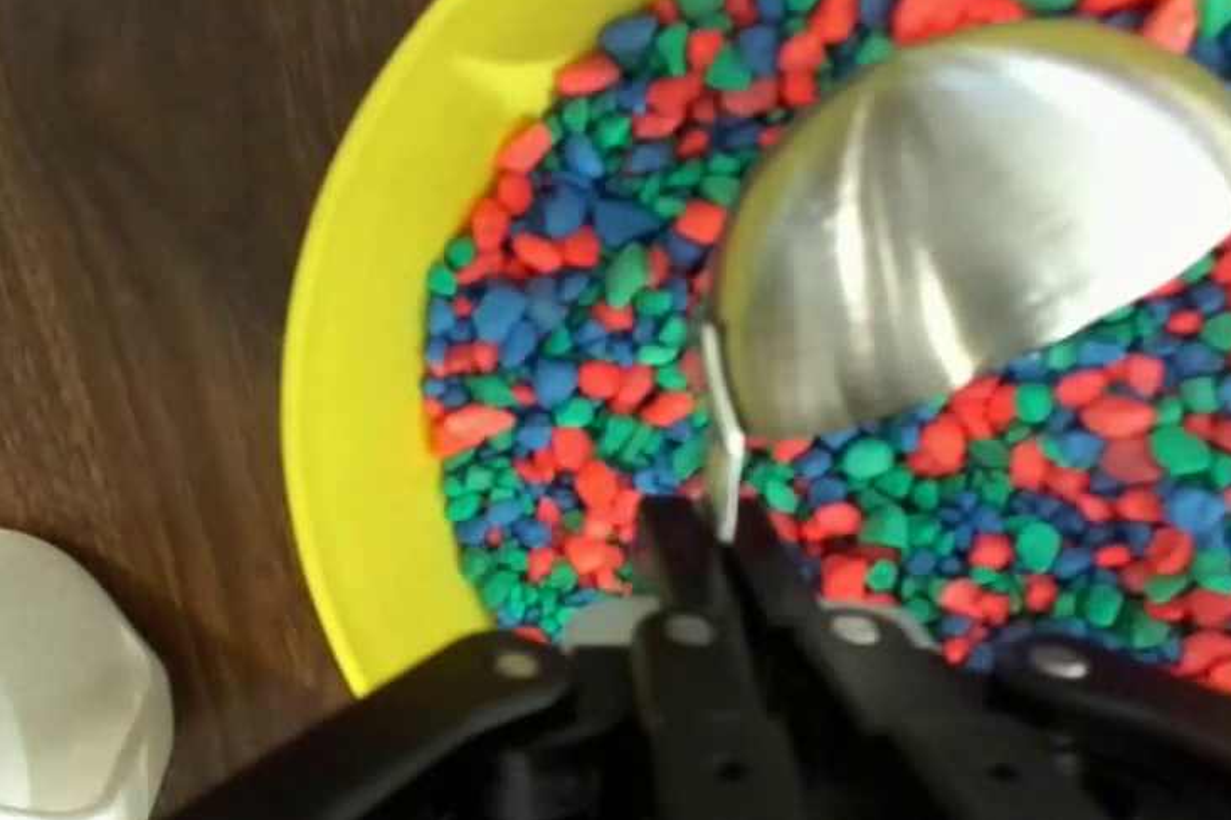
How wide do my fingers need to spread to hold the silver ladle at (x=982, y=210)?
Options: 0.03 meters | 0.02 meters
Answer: 0.03 meters
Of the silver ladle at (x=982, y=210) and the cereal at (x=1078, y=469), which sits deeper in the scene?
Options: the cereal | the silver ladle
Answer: the cereal
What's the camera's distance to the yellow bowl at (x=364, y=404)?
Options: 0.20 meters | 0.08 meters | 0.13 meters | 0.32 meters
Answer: 0.20 meters
